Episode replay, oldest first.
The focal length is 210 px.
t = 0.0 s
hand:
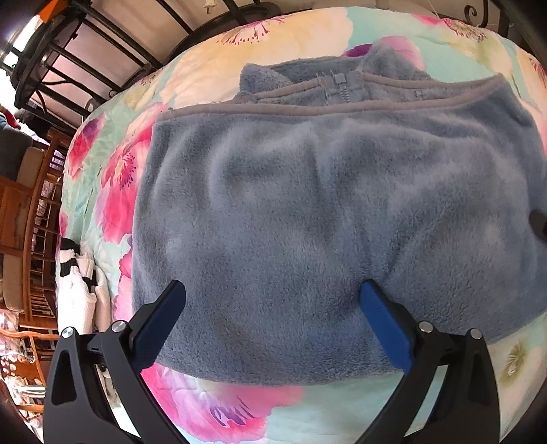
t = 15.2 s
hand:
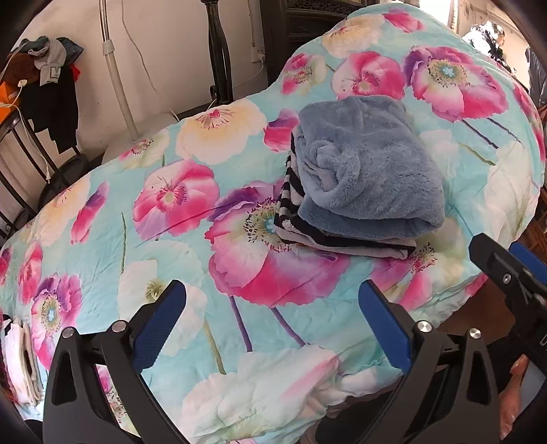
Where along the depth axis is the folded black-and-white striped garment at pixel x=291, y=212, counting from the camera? 10.2 inches
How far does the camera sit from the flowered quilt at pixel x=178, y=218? 14.3 inches
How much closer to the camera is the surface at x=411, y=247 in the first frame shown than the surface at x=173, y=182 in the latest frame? 12.4 inches
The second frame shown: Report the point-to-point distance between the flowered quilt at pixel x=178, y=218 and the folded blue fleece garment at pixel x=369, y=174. 12.8 inches
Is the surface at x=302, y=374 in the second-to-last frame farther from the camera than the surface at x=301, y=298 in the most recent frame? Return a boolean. false
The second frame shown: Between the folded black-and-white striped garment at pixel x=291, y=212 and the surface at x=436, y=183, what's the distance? 7.0 inches
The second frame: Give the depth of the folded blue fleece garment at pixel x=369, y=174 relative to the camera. 7.0 inches
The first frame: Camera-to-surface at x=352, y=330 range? 3.9 inches
